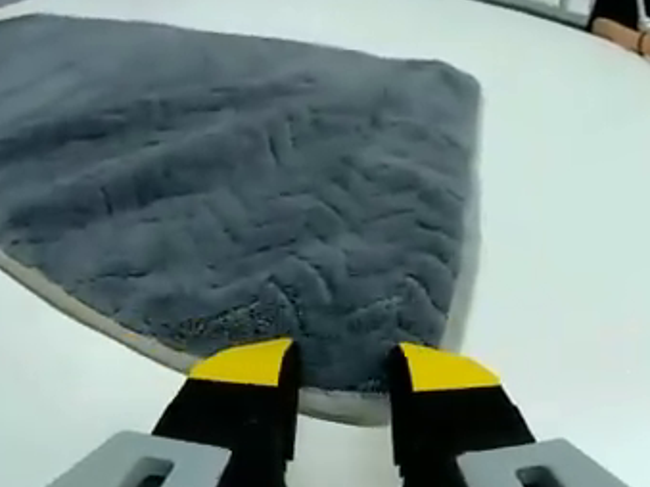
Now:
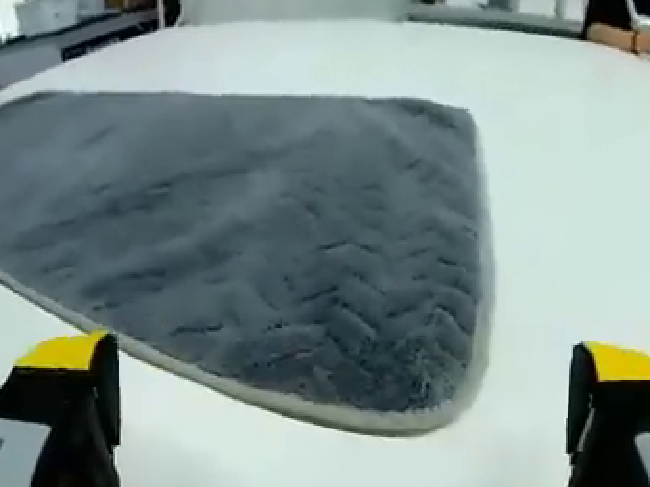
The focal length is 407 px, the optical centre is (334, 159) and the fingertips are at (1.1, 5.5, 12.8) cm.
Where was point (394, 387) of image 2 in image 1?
[344, 363]
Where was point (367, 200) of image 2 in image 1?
[342, 152]
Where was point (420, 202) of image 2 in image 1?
[404, 160]
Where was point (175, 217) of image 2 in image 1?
[127, 148]
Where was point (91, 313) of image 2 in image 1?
[8, 247]
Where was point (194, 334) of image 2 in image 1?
[114, 280]
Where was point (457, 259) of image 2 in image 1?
[437, 224]
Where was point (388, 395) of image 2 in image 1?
[335, 372]
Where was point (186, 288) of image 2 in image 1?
[115, 227]
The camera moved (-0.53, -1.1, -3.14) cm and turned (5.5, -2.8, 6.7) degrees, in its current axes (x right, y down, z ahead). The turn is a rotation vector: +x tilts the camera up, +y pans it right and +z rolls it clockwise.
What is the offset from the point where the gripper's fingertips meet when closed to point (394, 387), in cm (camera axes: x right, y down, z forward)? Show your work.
Same point in image 1: (344, 363)
Lens distortion: too large to triangulate
Depth by eye ≈ 14.2 cm
Right of the camera ≈ 2.4 cm
Down from the camera ≈ 9.1 cm
Offset = (right, down, depth) - fingertips = (2.4, 9.1, 14.2) - (1.1, 5.5, 12.8) = (1.3, 3.6, 1.4) cm
Between the fingers? no
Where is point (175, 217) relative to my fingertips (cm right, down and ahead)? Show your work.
Same point in image 1: (127, 148)
Lens distortion: too large to triangulate
Depth by eye ≈ 24.8 cm
Right of the camera ≈ -10.3 cm
Down from the camera ≈ 3.8 cm
Offset = (right, down, depth) - fingertips = (-10.3, 3.8, 24.8) - (1.1, 5.5, 12.8) = (-11.4, -1.7, 12.0) cm
Between the fingers? no
